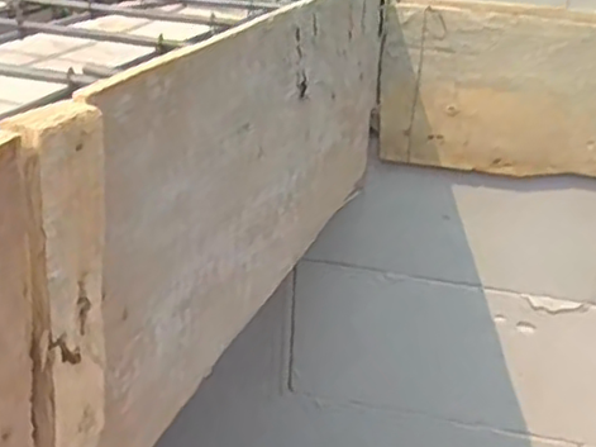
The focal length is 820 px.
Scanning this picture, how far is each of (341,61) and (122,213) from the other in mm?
441

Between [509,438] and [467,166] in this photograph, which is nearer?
[467,166]

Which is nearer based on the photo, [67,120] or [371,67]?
[67,120]

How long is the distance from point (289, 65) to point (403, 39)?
36.8 centimetres

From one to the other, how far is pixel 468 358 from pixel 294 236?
46.4cm

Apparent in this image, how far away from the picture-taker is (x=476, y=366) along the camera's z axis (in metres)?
1.035

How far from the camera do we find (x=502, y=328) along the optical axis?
1006 millimetres

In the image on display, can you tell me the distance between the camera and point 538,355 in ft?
3.284

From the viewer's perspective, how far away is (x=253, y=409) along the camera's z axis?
1168mm

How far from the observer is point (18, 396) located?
0.298 meters

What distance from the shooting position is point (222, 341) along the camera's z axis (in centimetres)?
52.7

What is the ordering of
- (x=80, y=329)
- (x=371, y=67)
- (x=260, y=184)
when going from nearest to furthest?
(x=80, y=329), (x=260, y=184), (x=371, y=67)

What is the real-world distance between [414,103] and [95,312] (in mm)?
673

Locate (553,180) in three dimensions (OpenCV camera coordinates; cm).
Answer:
(29.8, -5.0, 94.6)

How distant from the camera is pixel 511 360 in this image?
1.018 meters

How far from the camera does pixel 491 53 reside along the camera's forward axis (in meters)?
0.912

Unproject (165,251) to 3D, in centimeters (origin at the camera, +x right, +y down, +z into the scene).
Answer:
(-6.5, 1.4, 40.3)

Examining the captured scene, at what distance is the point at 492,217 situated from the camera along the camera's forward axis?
95.8cm

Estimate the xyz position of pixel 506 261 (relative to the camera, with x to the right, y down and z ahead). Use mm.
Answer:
(249, 45, 966)

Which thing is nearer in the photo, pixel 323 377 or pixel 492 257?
pixel 492 257

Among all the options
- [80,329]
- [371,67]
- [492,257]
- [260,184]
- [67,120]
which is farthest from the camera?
[492,257]

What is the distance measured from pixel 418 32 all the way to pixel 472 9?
0.218ft

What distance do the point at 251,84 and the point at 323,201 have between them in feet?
0.817
